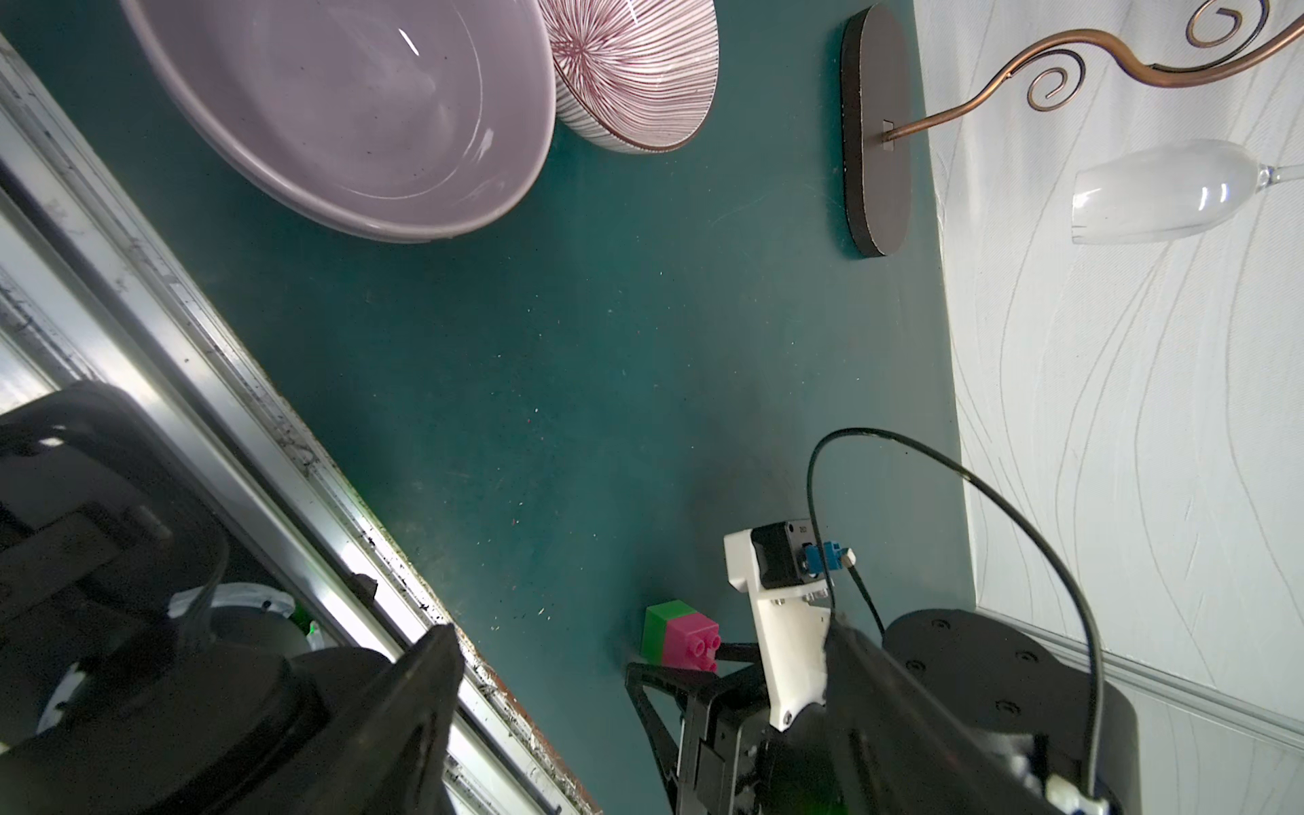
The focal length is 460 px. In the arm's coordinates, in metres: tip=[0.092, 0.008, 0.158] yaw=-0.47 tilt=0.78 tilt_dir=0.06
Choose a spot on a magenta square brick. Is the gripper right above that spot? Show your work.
Magenta square brick: at (690, 632)
Going straight down, the gripper lands at: (431, 484)
Error right in the image ≈ 0.135 m
Error up in the image ≈ -0.107 m
Image right, in the arm's axes = (cos(yaw), sin(yaw)) = (cos(-0.47), sin(-0.47)) = (0.892, -0.453)
Image up, in the arm's axes = (-sin(yaw), cos(yaw)) = (0.453, 0.892)
Move = error right × image right + error up × image up = 0.135 × (0.892, -0.453) + (-0.107) × (0.453, 0.892) = (0.072, -0.157) m
Goal = tip + move = (0.092, 0.008) + (0.072, -0.157) = (0.164, -0.149) m
Length of the move = √(0.072² + (-0.157)²) = 0.173 m
Lined up (within 0.02 m)? 0.173 ≥ 0.02, so no
